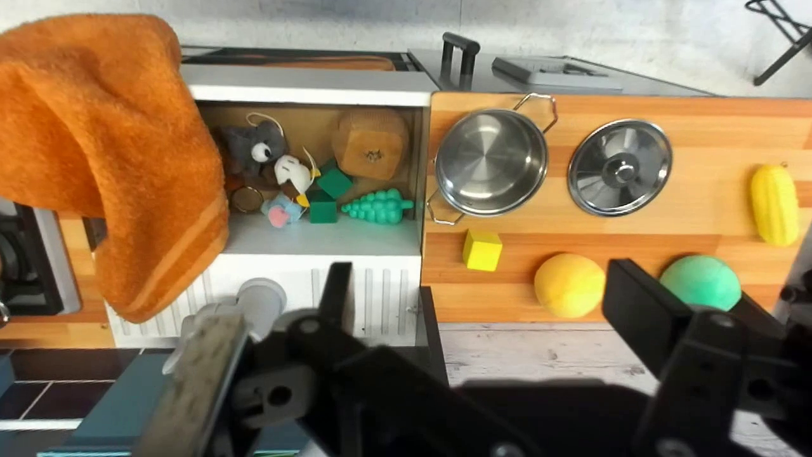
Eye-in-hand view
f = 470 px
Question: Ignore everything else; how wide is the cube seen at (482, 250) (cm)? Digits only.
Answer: 3.6

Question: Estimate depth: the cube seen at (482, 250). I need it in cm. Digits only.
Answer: 43.8

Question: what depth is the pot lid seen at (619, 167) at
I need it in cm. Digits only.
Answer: 43.2

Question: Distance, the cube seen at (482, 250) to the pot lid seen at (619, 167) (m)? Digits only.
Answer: 0.148

